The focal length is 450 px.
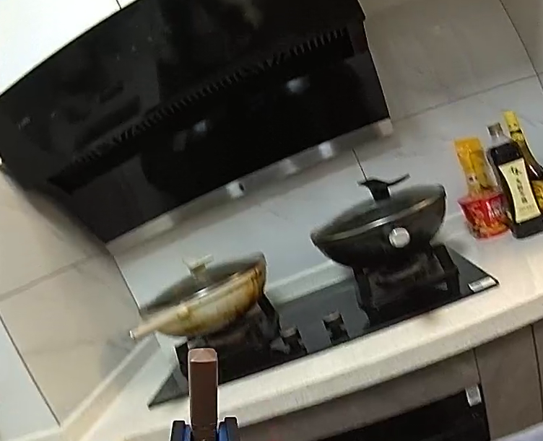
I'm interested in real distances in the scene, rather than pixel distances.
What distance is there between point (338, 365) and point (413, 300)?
0.242m

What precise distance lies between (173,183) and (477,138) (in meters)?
0.880

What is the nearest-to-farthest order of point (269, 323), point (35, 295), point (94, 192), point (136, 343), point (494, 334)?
point (494, 334), point (35, 295), point (269, 323), point (94, 192), point (136, 343)

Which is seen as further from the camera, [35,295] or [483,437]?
[35,295]

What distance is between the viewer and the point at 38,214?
3.470 ft

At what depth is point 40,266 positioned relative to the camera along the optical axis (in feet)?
3.207

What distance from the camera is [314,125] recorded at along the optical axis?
45.66 inches

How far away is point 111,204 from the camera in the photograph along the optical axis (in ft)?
3.940

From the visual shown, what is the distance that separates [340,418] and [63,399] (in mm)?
593

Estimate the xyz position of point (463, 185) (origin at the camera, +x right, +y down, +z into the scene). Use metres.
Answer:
(0.562, -0.125, 1.231)

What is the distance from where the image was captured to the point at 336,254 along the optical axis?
949 mm

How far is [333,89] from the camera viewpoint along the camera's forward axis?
3.605ft

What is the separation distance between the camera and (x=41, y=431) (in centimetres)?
79.5

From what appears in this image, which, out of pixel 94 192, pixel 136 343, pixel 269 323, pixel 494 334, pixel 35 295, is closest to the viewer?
pixel 494 334

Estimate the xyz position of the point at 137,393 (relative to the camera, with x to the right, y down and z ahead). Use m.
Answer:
(-0.325, 0.416, 0.998)

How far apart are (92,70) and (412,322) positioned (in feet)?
2.725

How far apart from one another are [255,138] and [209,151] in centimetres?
12.4

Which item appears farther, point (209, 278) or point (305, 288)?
point (305, 288)

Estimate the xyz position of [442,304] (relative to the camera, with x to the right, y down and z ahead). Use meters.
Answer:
(0.327, 0.142, 0.796)

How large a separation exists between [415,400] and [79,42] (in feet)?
3.190

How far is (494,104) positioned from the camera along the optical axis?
119.5cm

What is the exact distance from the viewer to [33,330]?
0.853 metres

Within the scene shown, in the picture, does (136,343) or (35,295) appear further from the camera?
(136,343)
